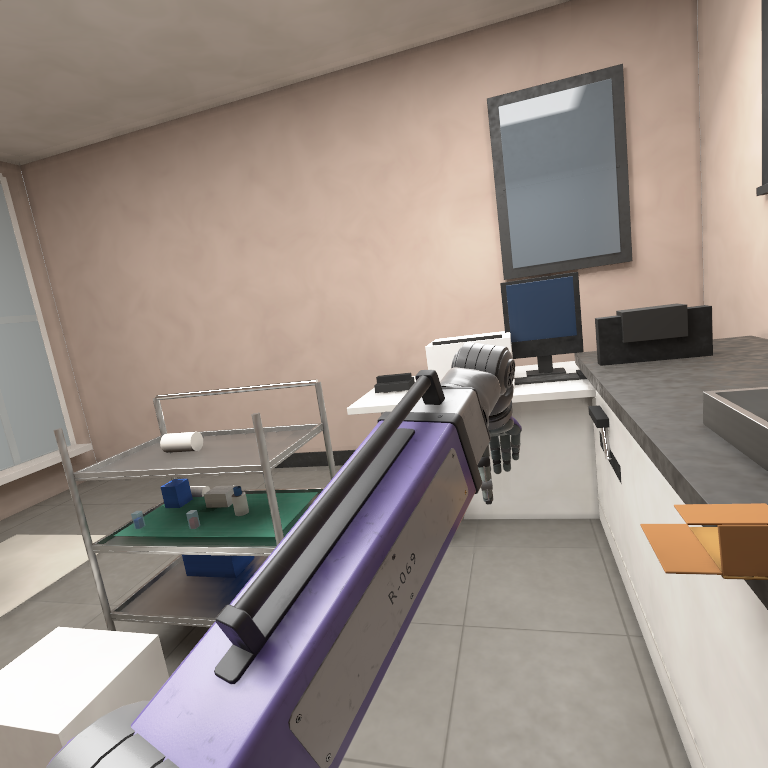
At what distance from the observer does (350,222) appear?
3576 millimetres

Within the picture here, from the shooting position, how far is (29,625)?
231.0 cm

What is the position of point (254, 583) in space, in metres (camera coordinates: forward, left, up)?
(0.312, 0.086, -0.133)

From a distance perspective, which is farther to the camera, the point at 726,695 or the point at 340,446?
the point at 340,446

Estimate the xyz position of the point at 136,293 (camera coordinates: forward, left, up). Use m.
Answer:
(4.214, 2.234, 0.817)

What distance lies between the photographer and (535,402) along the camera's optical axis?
8.224ft

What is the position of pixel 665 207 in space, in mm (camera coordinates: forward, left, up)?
(3021, -1822, 1142)

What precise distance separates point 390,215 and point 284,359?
1458 millimetres

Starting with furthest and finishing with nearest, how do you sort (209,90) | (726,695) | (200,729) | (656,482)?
(209,90) > (656,482) > (726,695) > (200,729)

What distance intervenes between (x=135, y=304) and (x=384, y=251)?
2.381 m

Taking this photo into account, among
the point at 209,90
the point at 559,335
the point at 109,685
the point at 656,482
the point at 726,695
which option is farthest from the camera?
the point at 209,90

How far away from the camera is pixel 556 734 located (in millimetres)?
1376

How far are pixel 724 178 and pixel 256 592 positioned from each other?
131.04 inches

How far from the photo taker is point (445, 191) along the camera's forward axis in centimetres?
335.2

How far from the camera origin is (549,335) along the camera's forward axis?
267.5cm

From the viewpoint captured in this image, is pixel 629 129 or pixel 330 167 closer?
pixel 629 129

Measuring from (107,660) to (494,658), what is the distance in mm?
1317

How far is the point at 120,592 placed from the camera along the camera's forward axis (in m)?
2.493

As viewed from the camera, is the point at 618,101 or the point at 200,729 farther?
the point at 618,101

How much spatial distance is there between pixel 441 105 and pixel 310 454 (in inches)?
113.09

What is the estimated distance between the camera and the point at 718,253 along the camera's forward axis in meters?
2.792

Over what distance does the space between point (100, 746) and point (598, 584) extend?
2.153 metres

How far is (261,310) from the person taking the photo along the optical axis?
392.3cm
